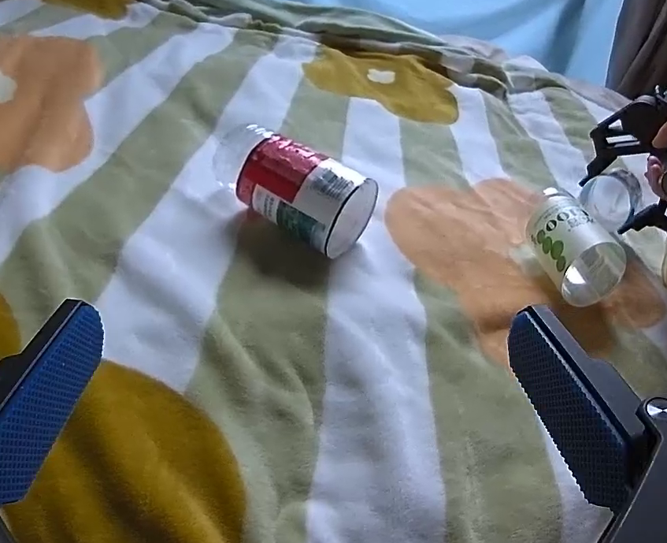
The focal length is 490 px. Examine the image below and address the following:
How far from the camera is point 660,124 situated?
1.200 feet

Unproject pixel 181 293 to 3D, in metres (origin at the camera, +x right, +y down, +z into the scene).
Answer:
(-0.096, 0.016, 0.301)

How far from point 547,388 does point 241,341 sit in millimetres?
212

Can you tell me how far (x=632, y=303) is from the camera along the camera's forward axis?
0.41 metres

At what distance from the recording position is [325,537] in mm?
210

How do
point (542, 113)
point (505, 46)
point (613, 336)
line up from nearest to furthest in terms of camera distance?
point (613, 336), point (542, 113), point (505, 46)

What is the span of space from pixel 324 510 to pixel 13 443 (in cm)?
18.0

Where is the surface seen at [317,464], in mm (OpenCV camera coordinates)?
(-7, 102, 242)

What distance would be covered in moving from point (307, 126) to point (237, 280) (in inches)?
11.38

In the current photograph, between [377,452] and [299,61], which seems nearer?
[377,452]

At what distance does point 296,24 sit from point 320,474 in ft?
2.46

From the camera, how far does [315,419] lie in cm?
26.6

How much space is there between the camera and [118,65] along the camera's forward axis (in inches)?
20.20

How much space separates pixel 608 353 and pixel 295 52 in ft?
2.04

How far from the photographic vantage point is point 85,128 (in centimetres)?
41.1

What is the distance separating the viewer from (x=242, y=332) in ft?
0.96

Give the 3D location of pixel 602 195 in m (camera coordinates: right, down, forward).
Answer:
(0.277, -0.066, 0.440)

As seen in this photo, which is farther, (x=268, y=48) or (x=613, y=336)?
(x=268, y=48)

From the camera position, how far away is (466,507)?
238mm

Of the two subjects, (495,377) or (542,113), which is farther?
(542,113)

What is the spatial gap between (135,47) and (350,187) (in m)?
0.42

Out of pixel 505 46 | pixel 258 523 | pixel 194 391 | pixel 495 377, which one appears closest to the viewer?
pixel 258 523

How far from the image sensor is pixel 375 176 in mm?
502
